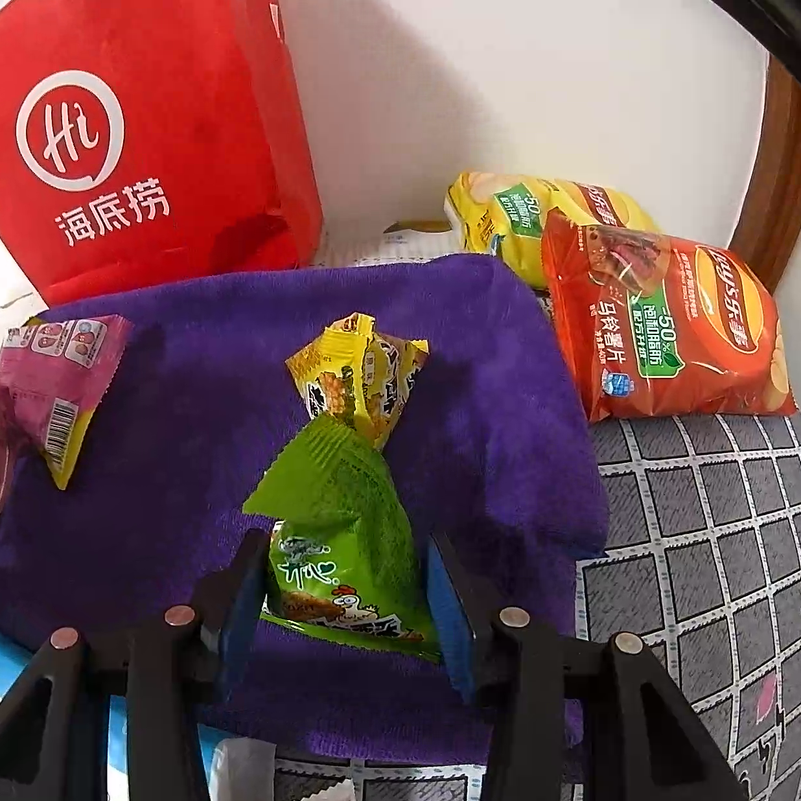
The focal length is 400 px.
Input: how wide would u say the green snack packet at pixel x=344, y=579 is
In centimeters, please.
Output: 4.0cm
